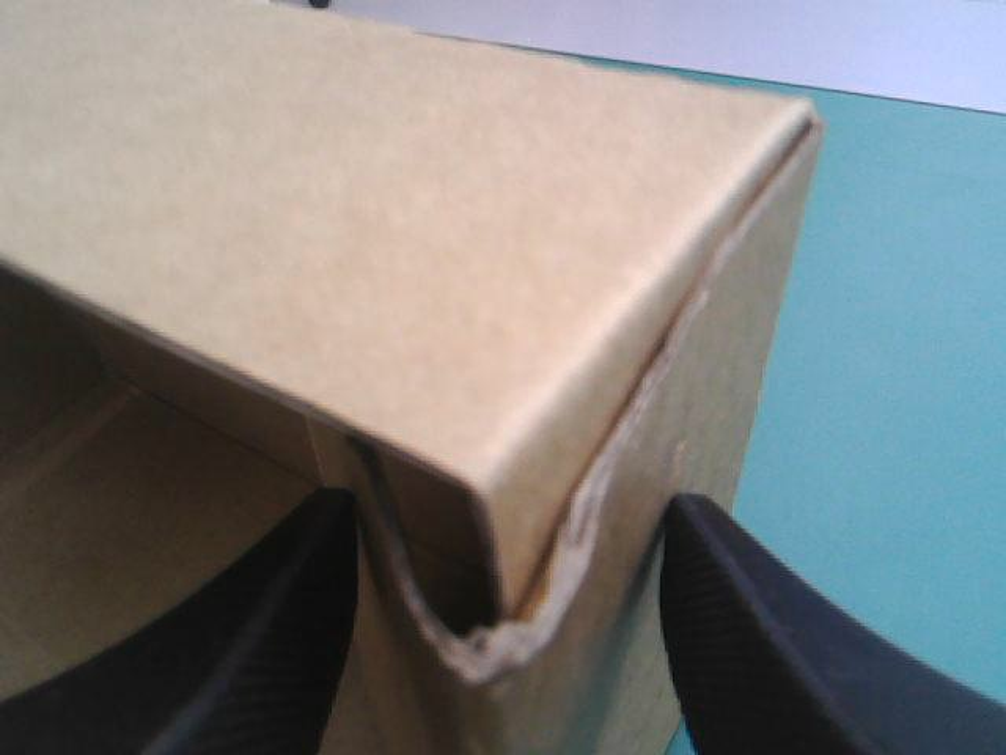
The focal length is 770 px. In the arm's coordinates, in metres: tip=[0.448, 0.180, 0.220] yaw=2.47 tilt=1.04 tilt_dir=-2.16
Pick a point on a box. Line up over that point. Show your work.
Box: pixel (451, 282)
Spot straight below the gripper: (509, 545)
Error right in the image: about 0.000 m
Error up in the image: about 0.008 m
Image right, in the arm's axes = (cos(yaw), sin(yaw)) = (cos(2.47), sin(2.47)) = (-0.783, 0.622)
Image up, in the arm's axes = (-sin(yaw), cos(yaw)) = (-0.622, -0.783)
Move = error right * image right + error up * image up = 0.000 * (-0.783, 0.622) + 0.008 * (-0.622, -0.783) = (-0.005, -0.006) m
Target = tip + move = (0.448, 0.180) + (-0.005, -0.006) = (0.443, 0.174) m
Distance to move = sqrt((-0.005)^2 + (-0.006)^2) = 0.008 m
Lined up already (within 0.02 m)? 0.008 < 0.02, so yes
